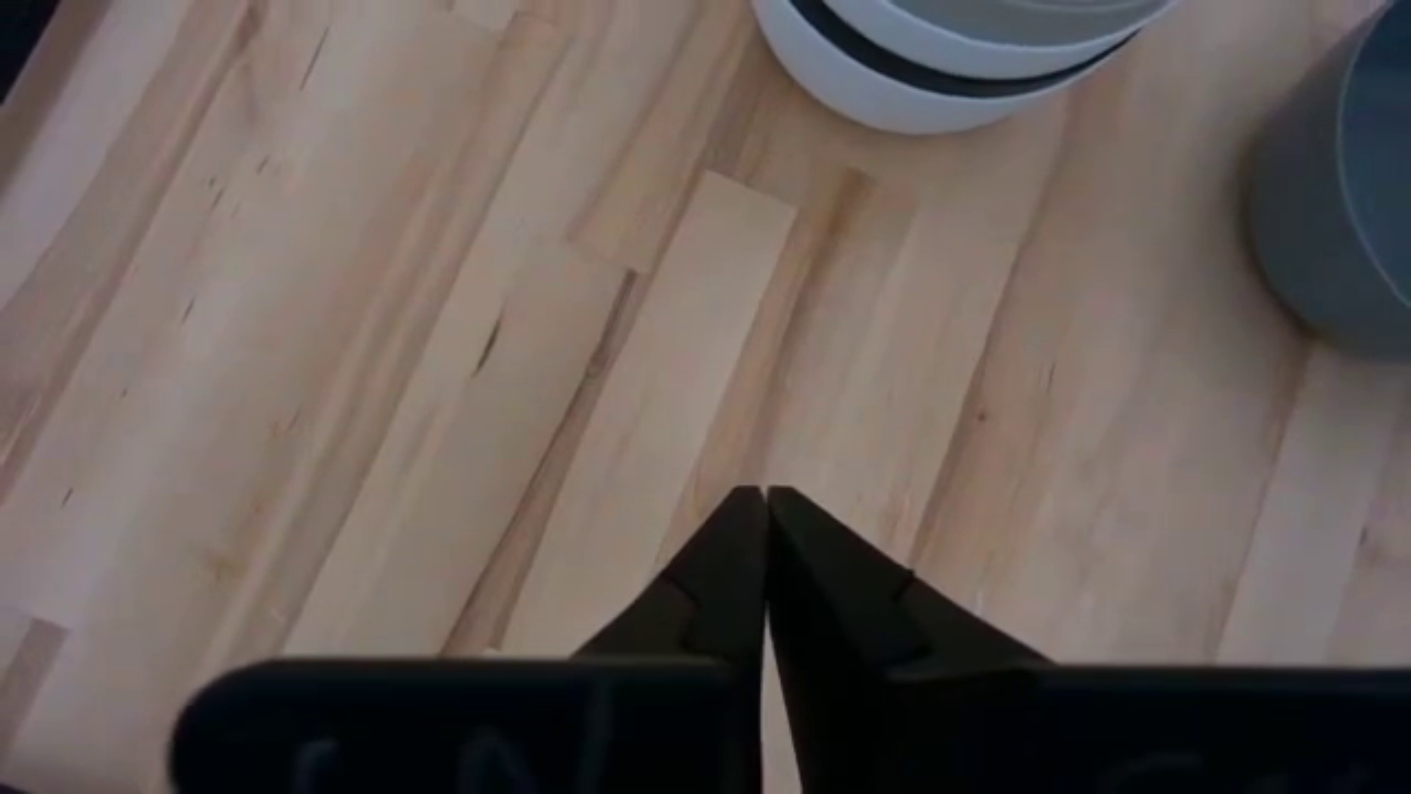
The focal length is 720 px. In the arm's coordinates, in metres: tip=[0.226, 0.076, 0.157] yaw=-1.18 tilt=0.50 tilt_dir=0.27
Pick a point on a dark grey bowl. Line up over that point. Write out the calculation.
Dark grey bowl: at (1330, 197)
Going straight down, the gripper lands at: (710, 519)
Error right in the picture ≈ 0.224 m
Error up in the picture ≈ 0.116 m
Picture right, in the arm's axes = (cos(yaw), sin(yaw)) = (cos(-1.18), sin(-1.18)) = (0.381, -0.925)
Picture up, in the arm's axes = (-sin(yaw), cos(yaw)) = (0.925, 0.381)
Move = error right × picture right + error up × picture up = 0.224 × (0.381, -0.925) + 0.116 × (0.925, 0.381) = (0.193, -0.163) m
New position = tip + move = (0.226, 0.076) + (0.193, -0.163) = (0.419, -0.087) m
Distance to move = √(0.193² + (-0.163)²) = 0.253 m
Lined up already (within 0.02 m)? 0.253 ≥ 0.02, so no
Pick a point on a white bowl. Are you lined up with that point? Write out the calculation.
White bowl: at (894, 95)
Going straight down, the gripper lands at: (710, 519)
Error right in the picture ≈ 0.062 m
Error up in the picture ≈ 0.148 m
Picture right, in the arm's axes = (cos(yaw), sin(yaw)) = (cos(-1.18), sin(-1.18)) = (0.381, -0.925)
Picture up, in the arm's axes = (-sin(yaw), cos(yaw)) = (0.925, 0.381)
Move = error right × picture right + error up × picture up = 0.062 × (0.381, -0.925) + 0.148 × (0.925, 0.381) = (0.161, -0.001) m
New position = tip + move = (0.226, 0.076) + (0.161, -0.001) = (0.387, 0.075) m
Distance to move = √(0.161² + (-0.001)²) = 0.161 m
Lined up (within 0.02 m)? 0.161 ≥ 0.02, so no
